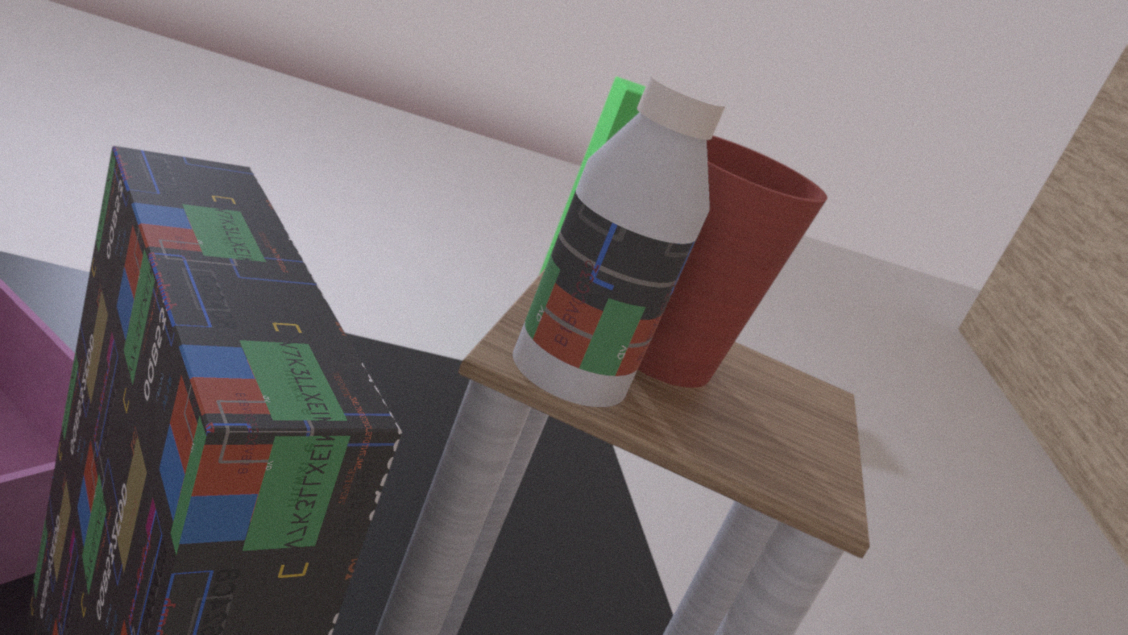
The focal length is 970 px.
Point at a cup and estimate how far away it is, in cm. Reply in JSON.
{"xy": [730, 260], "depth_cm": 39.9}
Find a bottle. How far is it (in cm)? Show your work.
Location: (621, 248)
Endpoints: (563, 398), (688, 84)
Size in pixels = sqrt((688 - 563)**2 + (398 - 84)**2) = 338 px
True size ~ 12.9 cm
Depth = focal length * true size / size in pixels = 970 * 12.9 / 338 = 37.0 cm
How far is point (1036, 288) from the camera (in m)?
4.460
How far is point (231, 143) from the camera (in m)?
3.704
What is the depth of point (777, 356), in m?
3.787
